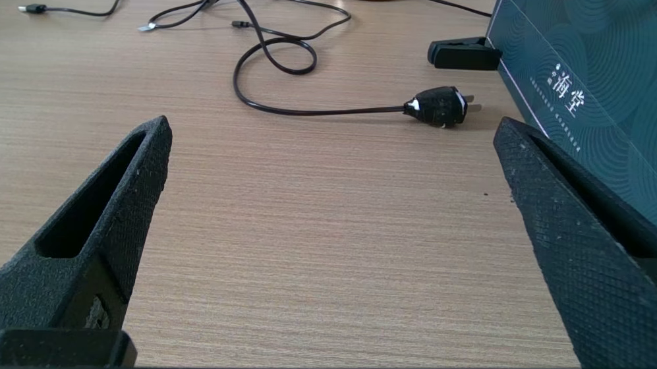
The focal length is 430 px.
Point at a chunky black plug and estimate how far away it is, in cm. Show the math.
Position in the image: (440, 106)
Endpoints: (442, 87), (442, 126)
Span in the image = 126 - 87 = 39 px
True span: about 2.8 cm
Distance from the camera = focal length * true span / span in the image = 430 * 2.8 / 39 = 30.9 cm
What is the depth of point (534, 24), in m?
0.315
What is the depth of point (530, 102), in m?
0.314
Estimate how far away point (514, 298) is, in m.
0.203
